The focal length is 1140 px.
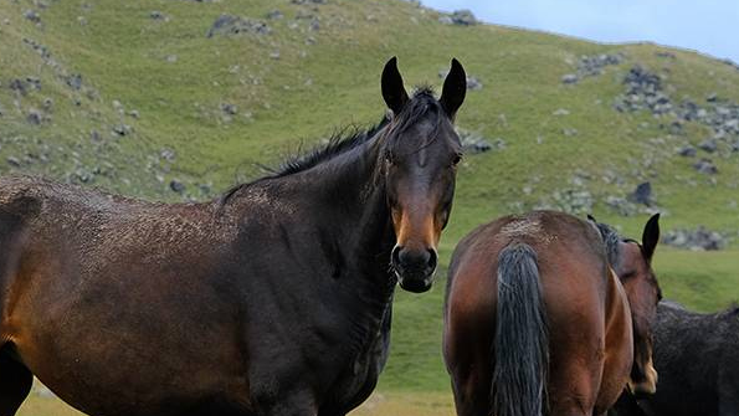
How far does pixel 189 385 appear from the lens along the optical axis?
7.38 meters

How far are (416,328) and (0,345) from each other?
42.7 meters

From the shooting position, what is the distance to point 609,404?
1095 centimetres

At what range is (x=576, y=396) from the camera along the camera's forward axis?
31.5 feet

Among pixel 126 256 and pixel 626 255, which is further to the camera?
pixel 626 255

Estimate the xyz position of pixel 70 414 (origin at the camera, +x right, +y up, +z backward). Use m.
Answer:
(-6.80, -4.69, -25.18)

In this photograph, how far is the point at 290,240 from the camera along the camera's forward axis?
7.65 metres

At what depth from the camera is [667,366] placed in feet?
45.4

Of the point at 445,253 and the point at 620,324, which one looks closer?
the point at 620,324

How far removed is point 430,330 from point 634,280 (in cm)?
3731

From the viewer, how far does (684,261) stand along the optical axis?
6312 cm

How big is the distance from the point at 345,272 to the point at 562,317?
281cm

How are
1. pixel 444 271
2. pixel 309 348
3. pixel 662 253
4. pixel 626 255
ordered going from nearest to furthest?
pixel 309 348
pixel 626 255
pixel 444 271
pixel 662 253

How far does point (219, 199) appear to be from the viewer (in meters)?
8.08

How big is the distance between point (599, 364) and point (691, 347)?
4312mm

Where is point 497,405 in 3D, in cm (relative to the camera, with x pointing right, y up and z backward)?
(100, -156, -904)

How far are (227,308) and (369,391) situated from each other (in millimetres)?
1244

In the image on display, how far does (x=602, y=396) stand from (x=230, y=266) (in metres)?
4.69

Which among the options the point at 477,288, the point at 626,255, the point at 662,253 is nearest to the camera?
the point at 477,288

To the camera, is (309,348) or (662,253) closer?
(309,348)

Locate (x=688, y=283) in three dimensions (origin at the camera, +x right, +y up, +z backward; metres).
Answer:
(15.47, -3.74, -57.07)

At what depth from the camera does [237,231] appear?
7738mm

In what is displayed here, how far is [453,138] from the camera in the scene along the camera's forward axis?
7284mm
